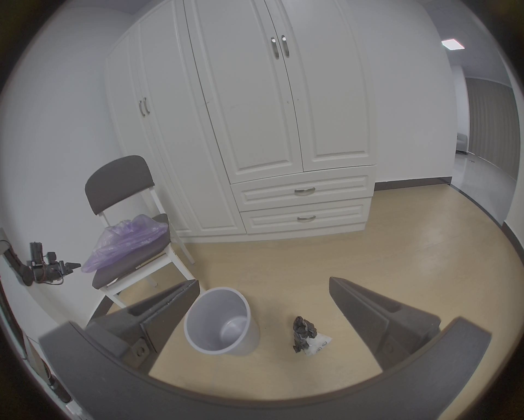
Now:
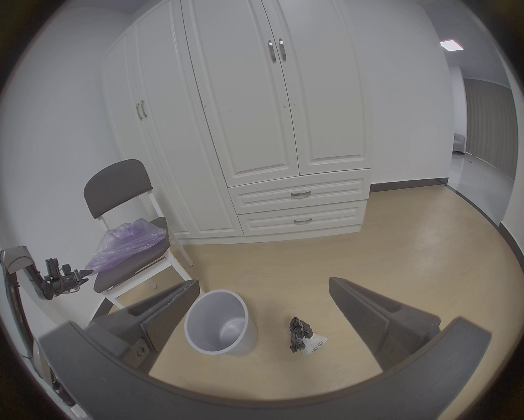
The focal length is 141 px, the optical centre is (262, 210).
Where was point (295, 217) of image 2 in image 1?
[298, 215]
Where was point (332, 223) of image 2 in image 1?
[335, 221]
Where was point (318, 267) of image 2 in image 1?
[322, 266]
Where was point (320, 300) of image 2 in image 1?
[324, 299]
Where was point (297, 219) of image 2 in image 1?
[300, 216]
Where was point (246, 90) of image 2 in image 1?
[249, 85]
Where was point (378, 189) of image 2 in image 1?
[382, 188]
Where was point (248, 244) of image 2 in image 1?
[251, 242]
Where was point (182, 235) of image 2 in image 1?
[184, 232]
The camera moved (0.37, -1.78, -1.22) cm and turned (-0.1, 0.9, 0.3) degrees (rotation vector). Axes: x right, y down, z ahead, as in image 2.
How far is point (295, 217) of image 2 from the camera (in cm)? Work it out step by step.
Match in image 1: (298, 215)
Lens distortion: small
Without the rotation = (298, 215) rotated by (0.1, -0.9, -0.3) degrees = (296, 215)
Disparity in y = 215 - 217 = -2 px, too small to triangulate
Depth by eye ≈ 83.8 cm
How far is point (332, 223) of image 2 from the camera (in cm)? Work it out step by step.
Match in image 1: (335, 221)
Lens distortion: too large to triangulate
Depth by eye ≈ 82.6 cm
